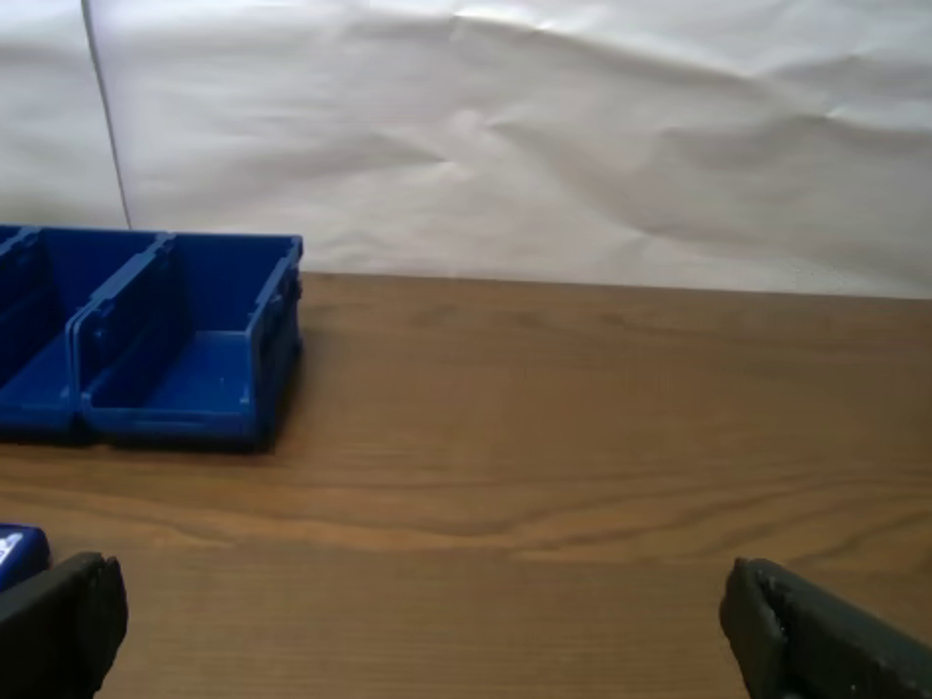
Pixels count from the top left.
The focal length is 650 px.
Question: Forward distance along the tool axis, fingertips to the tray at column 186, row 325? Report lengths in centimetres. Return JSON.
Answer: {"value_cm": 36.4}

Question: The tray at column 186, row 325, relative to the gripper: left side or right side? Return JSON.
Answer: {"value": "left"}

